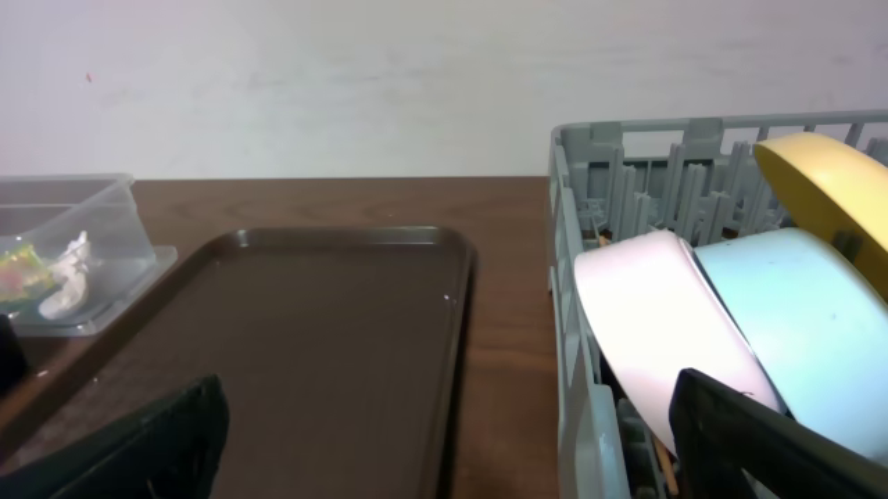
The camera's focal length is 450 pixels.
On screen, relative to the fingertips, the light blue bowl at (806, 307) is higher.
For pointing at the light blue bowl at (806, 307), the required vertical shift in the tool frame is down.
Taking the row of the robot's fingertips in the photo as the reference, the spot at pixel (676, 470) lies below it.
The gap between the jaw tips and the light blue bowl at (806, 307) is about 170 mm.
